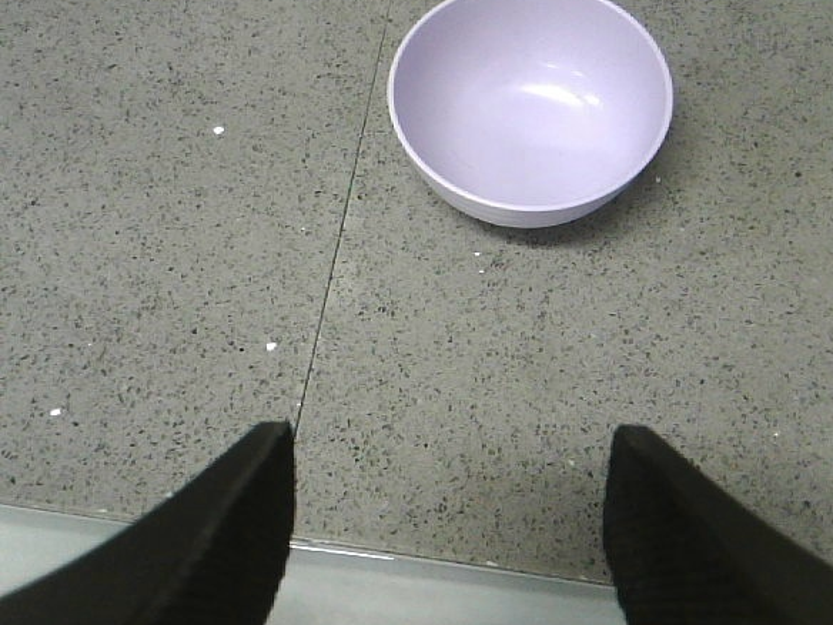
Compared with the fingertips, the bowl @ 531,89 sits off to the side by 4 cm right.
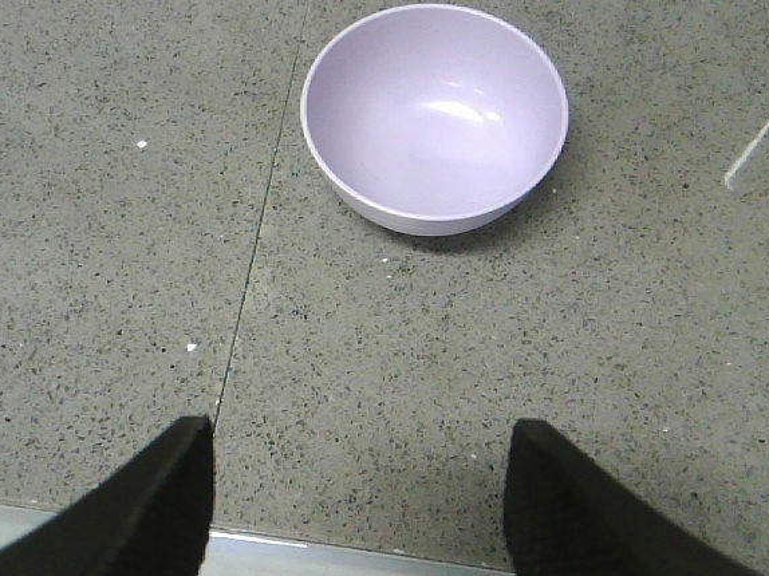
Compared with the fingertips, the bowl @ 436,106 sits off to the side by 4 cm right.
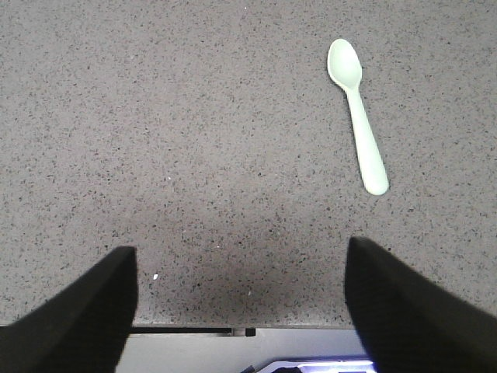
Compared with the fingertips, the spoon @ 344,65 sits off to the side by 11 cm right.
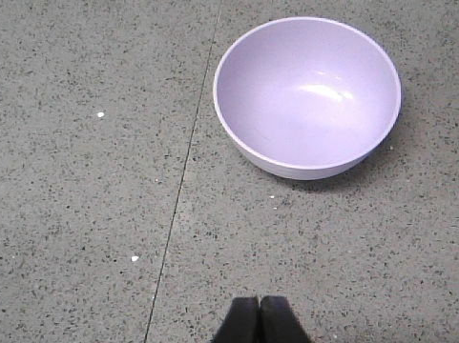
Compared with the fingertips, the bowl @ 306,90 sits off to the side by 4 cm right.
